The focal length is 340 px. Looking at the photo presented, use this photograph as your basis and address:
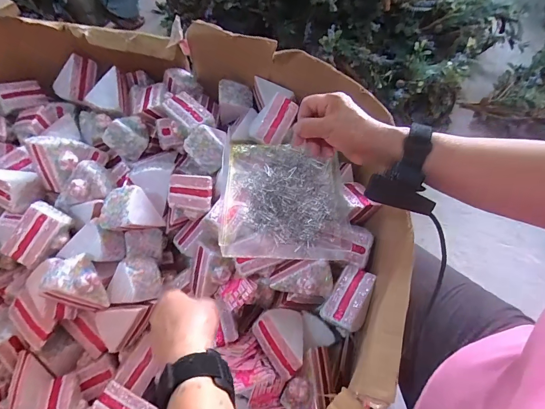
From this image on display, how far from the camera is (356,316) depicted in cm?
46.0

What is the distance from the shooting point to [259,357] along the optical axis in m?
0.489

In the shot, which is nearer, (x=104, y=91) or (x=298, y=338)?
(x=298, y=338)

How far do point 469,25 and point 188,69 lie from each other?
5.252ft

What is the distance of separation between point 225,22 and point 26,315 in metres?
1.617

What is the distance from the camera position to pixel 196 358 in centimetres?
27.5

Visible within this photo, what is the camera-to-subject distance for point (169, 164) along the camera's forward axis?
1.868 ft

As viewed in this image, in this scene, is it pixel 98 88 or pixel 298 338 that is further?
pixel 98 88

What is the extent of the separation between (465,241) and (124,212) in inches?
41.50

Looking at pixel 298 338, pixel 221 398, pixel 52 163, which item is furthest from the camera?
pixel 52 163

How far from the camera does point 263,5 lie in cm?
157.1

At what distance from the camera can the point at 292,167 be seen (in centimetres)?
51.0

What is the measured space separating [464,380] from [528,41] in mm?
2522

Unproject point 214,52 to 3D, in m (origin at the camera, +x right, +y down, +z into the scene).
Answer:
(-0.106, -0.278, 0.624)

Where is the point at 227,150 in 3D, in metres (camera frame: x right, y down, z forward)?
(-0.071, -0.085, 0.541)

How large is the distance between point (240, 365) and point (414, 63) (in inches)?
53.43

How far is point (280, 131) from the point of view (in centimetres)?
55.1

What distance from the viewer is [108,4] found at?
5.709 feet

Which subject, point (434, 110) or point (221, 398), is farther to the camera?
point (434, 110)

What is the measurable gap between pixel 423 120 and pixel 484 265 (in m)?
0.623

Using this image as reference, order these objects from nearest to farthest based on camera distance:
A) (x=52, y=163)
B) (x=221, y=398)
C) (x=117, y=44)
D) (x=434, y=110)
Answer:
1. (x=221, y=398)
2. (x=52, y=163)
3. (x=117, y=44)
4. (x=434, y=110)

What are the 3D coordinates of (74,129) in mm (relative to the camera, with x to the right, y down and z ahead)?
(-367, -140, 645)

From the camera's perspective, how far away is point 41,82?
707mm
